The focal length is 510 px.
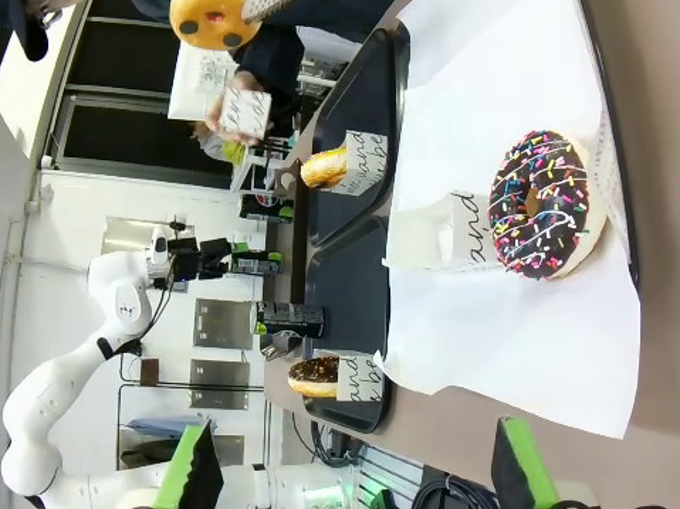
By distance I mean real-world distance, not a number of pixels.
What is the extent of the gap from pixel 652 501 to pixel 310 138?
0.905m

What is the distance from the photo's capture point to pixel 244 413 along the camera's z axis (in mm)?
2927

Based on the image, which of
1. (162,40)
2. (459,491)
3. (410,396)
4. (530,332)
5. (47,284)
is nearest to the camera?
(530,332)

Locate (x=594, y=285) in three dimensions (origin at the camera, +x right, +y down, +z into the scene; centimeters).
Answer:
(16.2, 1.8, 30.1)

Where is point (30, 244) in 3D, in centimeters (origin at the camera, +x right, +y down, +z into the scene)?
(-189.0, -8.4, 275.3)

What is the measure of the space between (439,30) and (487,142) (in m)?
0.161

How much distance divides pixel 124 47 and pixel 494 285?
12.390 ft

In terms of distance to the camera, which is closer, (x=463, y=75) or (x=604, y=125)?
(x=604, y=125)

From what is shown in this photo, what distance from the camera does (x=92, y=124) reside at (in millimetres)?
3225

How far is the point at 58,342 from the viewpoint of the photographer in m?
2.699

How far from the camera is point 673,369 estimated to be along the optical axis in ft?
0.790

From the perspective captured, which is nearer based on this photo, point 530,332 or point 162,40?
point 530,332

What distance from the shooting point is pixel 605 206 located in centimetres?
26.5

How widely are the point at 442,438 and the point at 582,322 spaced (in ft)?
0.669

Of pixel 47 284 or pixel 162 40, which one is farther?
pixel 162 40

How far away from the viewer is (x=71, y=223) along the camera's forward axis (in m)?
2.865

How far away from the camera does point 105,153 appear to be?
126.59 inches

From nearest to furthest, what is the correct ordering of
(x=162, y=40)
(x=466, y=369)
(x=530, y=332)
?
1. (x=530, y=332)
2. (x=466, y=369)
3. (x=162, y=40)

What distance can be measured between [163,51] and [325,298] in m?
3.359

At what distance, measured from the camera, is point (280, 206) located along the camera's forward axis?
114.1 cm

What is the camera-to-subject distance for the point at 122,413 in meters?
2.734

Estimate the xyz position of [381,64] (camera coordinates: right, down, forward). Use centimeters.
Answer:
(5.9, -27.3, 70.3)

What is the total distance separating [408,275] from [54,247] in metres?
2.919
